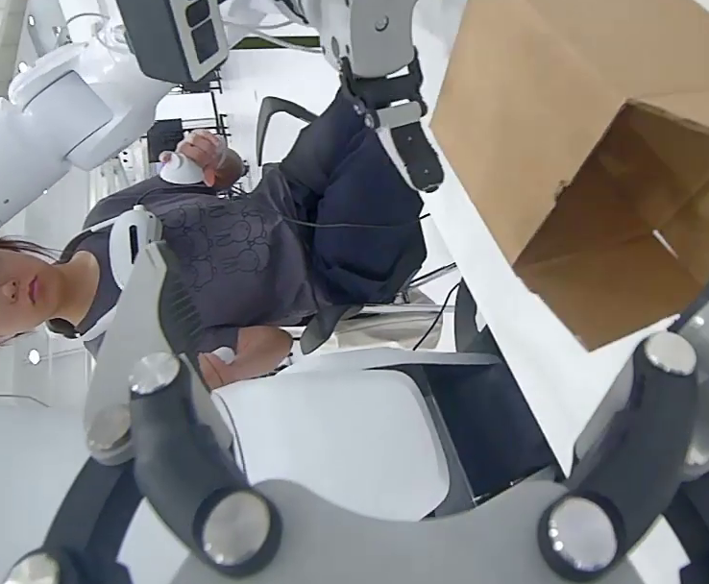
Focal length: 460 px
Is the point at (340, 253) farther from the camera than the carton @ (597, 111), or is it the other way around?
The point at (340, 253).

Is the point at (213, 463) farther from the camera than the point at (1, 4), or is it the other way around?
The point at (1, 4).

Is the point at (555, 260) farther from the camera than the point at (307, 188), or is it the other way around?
The point at (307, 188).

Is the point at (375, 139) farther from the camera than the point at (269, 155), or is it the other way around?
The point at (269, 155).

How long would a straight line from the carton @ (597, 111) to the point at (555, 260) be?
75 mm.

